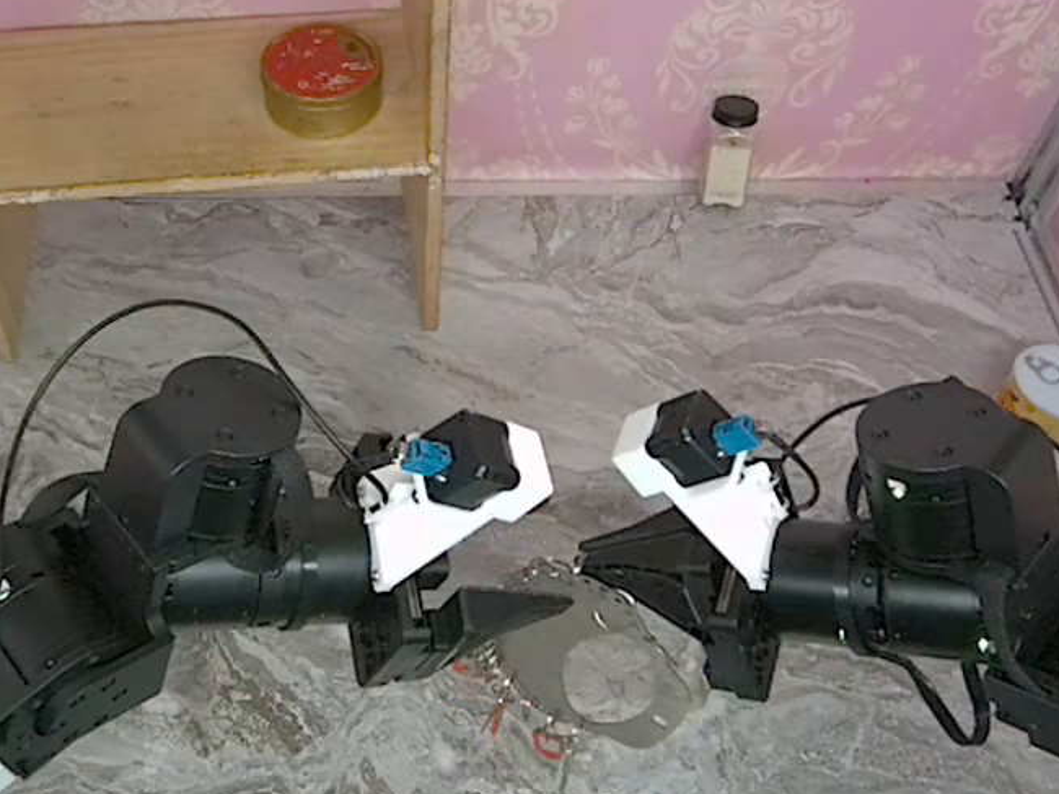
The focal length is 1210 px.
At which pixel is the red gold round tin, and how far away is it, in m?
(320, 83), 0.965 m
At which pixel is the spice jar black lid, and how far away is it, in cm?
(732, 116), 117.3 cm
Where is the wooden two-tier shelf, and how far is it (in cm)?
(8, 123), 99.0 cm
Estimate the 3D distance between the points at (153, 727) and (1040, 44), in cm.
99.3
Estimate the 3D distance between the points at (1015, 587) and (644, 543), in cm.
17.3
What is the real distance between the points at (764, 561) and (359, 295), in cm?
64.0
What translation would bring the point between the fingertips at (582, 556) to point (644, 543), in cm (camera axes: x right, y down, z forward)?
2.4, -1.5, -4.1
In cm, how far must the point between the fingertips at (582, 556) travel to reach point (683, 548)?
7.6
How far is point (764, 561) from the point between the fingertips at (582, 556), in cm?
10.8
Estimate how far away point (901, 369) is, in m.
1.094
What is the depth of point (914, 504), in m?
0.482
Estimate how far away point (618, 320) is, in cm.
113.1
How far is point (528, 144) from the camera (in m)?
1.235
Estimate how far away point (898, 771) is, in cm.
85.9
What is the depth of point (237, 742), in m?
0.877
